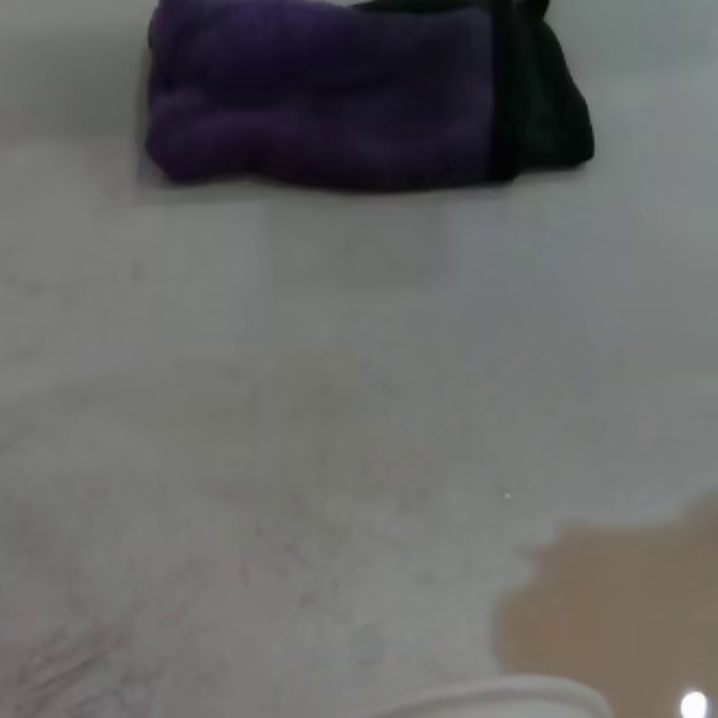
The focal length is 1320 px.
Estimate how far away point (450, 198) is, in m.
0.39
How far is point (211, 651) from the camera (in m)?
0.29
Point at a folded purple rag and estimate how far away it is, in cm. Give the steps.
Position in the image: (363, 85)
Edges: (145, 85), (570, 79)
Apparent size = √((570 - 145)² + (85 - 79)²) = 425 px
Actual size ≈ 12.9 cm
Depth = focal length × actual size / apparent size = 1320 × 12.9 / 425 = 40.1 cm
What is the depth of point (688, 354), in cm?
34.1
